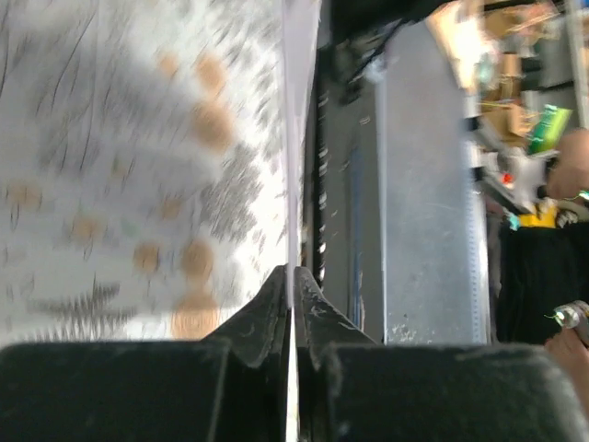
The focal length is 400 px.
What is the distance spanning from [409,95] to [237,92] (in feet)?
1.18

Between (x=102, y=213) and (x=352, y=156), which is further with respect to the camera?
(x=352, y=156)

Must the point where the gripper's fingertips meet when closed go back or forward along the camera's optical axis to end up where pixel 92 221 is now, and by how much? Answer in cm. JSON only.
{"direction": "forward", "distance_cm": 8.3}

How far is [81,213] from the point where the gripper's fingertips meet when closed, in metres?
0.15

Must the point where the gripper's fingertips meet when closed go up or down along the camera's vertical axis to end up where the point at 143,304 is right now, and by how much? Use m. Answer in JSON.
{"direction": "down", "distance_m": 0.033}

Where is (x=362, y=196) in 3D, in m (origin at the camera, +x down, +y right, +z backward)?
(-0.029, 0.080, -0.469)

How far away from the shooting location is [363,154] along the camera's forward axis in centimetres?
48.1

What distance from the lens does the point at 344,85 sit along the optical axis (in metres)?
0.46

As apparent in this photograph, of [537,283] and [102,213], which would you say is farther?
[537,283]

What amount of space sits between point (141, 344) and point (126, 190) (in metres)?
0.24

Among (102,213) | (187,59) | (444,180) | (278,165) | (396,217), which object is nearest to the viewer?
(102,213)

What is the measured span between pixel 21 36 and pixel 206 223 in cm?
15.4

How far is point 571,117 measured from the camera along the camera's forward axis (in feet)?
11.07

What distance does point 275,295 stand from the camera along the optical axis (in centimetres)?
10.9

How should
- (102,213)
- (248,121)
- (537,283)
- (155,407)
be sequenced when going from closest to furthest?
1. (155,407)
2. (102,213)
3. (248,121)
4. (537,283)

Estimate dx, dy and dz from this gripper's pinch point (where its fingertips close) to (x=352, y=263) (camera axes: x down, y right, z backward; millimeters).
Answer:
(27, 64, -289)

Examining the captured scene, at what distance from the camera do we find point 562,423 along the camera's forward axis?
0.03 meters

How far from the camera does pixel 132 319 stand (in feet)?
0.80

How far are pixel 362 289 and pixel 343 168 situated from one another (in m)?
0.14

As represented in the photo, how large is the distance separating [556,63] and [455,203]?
373.4 centimetres

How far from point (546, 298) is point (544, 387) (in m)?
1.17

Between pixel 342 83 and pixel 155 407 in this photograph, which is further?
pixel 342 83

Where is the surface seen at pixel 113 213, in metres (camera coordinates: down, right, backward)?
(-0.005, -0.111, -0.242)

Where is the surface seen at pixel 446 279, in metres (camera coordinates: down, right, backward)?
(0.097, 0.253, -0.653)

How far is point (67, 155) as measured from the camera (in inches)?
8.87

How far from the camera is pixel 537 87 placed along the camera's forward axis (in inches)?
128.54

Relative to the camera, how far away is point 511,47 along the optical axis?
10.740ft
